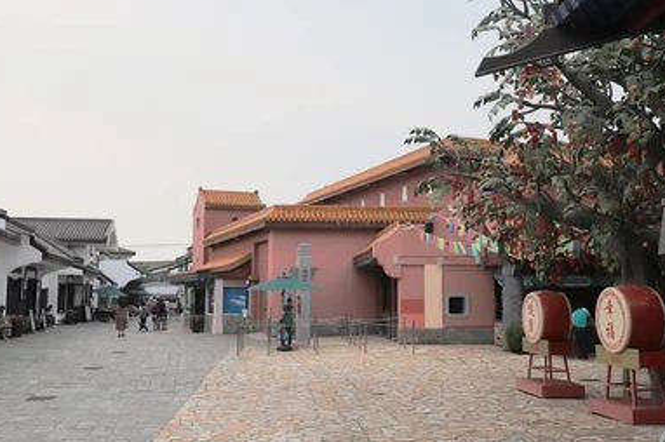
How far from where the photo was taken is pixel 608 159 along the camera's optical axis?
10554mm

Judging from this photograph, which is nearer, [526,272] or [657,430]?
[657,430]

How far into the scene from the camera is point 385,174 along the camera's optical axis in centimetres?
2945

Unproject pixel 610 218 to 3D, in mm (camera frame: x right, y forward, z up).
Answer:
(4176, 10133, 40)

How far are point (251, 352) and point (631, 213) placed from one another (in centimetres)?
1278

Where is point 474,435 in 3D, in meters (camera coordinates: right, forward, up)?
(1.75, 8.38, -2.66)

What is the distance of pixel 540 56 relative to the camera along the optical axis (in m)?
6.12

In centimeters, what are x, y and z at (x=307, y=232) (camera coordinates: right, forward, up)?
(-99, 2639, -44)

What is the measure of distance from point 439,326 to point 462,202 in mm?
10058

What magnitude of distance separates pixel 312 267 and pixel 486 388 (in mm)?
13269

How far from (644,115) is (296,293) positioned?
17075 millimetres

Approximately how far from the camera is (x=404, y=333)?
2205 cm

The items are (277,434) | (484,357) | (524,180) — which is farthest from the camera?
(484,357)

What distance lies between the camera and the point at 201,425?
919 cm

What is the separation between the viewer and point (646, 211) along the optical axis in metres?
10.1

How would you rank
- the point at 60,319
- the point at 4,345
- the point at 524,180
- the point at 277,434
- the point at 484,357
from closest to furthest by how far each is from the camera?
the point at 277,434 < the point at 524,180 < the point at 484,357 < the point at 4,345 < the point at 60,319

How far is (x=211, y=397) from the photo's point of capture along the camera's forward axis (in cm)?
1160

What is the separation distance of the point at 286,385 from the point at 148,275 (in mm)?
59269

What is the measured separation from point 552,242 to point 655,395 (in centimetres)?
307

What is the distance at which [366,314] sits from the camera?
87.0 feet

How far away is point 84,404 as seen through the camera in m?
10.9

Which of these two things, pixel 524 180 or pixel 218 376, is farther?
pixel 218 376

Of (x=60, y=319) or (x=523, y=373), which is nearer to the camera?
(x=523, y=373)
